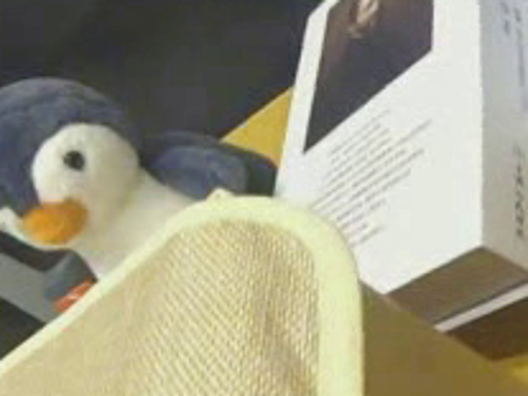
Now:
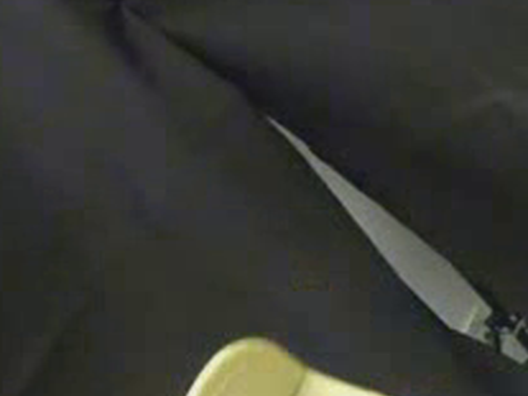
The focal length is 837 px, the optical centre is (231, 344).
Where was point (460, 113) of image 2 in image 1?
out of view
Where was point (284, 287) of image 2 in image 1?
out of view
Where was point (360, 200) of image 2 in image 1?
out of view
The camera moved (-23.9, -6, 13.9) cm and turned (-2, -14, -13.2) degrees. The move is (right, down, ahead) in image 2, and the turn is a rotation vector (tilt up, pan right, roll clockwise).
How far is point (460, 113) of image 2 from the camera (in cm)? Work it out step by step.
In image 1: out of view, so can't triangulate
Depth ≈ 84.8 cm
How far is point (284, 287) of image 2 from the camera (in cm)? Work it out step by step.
In image 1: out of view, so can't triangulate
Depth ≈ 94.9 cm
